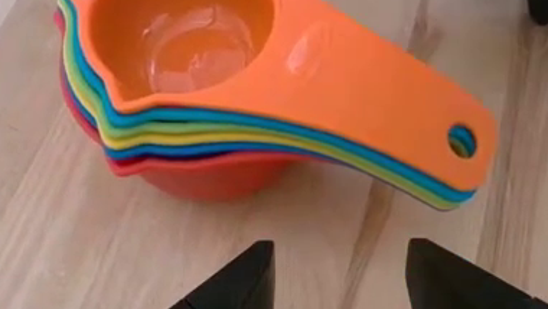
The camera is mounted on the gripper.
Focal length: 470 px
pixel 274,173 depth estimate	19 centimetres
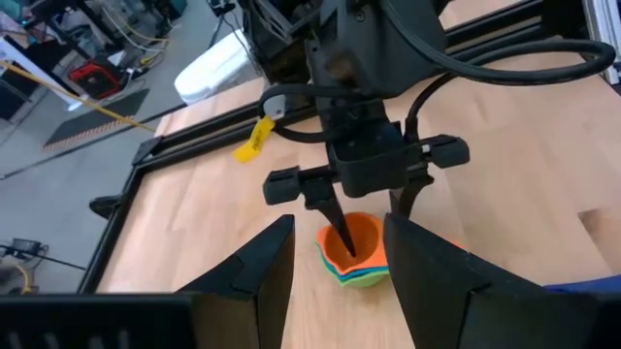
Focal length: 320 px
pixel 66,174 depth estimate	292 centimetres
